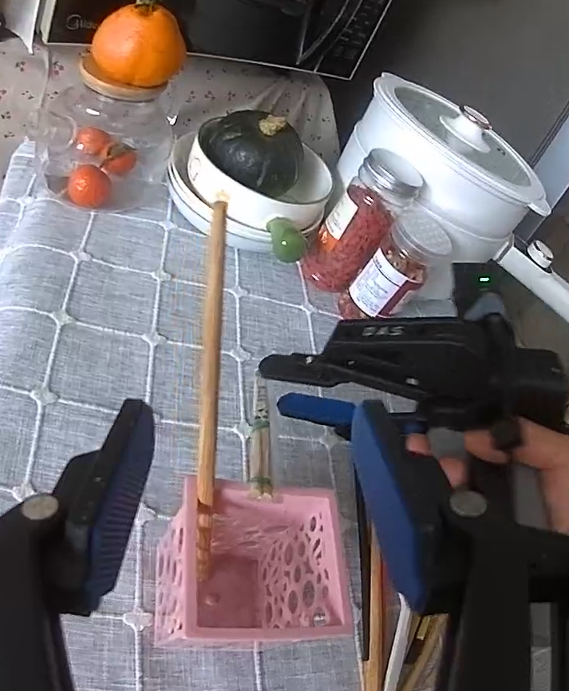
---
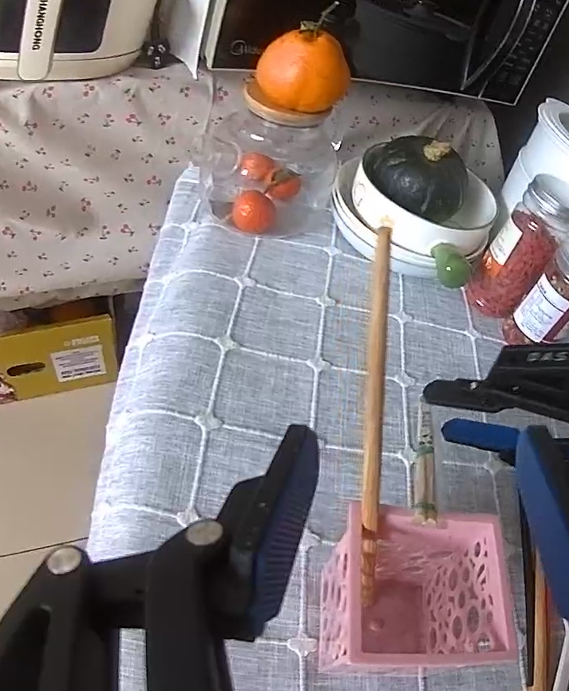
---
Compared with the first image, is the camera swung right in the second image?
no
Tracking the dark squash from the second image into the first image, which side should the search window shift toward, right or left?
left
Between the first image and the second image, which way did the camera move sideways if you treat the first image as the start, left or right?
left
